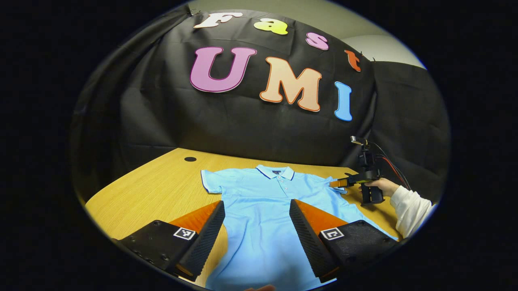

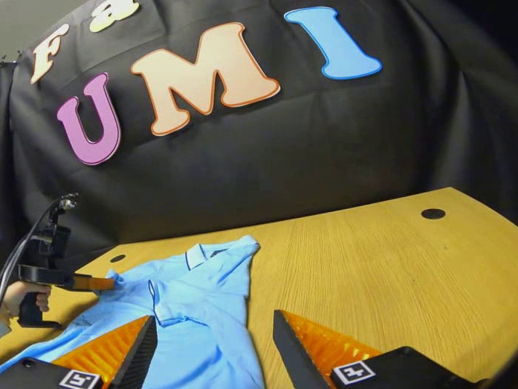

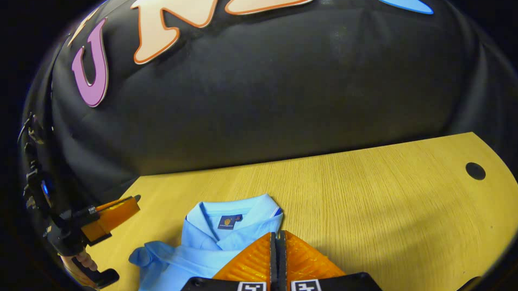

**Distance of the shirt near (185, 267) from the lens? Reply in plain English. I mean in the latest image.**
The range from the camera to the shirt near (185, 267) is 16.7 cm.

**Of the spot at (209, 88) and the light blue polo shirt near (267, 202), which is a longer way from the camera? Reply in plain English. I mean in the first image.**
Of the spot at (209, 88) and the light blue polo shirt near (267, 202), the camera is farther from the spot at (209, 88).

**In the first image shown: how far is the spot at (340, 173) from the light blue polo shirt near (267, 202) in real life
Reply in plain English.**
Measured point to point, the light blue polo shirt near (267, 202) and the spot at (340, 173) are 47.0 cm apart.

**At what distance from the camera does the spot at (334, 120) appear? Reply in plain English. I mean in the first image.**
The distance between the camera and the spot at (334, 120) comes out to 62.9 cm.

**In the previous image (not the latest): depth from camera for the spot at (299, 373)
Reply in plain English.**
The spot at (299, 373) sits 8.3 cm from the camera.

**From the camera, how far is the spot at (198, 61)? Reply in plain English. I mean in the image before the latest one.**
In camera coordinates, the spot at (198, 61) has a depth of 54.3 cm.

